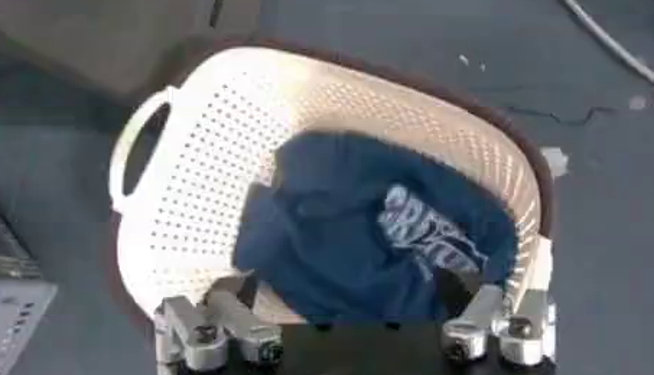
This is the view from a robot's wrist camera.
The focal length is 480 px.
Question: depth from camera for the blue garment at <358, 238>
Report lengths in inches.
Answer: 16.3 in.

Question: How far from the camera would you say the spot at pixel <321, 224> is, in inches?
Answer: 16.7 in.

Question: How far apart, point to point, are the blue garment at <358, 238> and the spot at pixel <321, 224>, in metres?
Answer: 0.036 m.

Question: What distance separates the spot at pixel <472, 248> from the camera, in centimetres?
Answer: 38.0 cm.

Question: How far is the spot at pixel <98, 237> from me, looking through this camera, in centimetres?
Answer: 57.8 cm.

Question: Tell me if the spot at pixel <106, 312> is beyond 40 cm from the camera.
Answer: Yes.

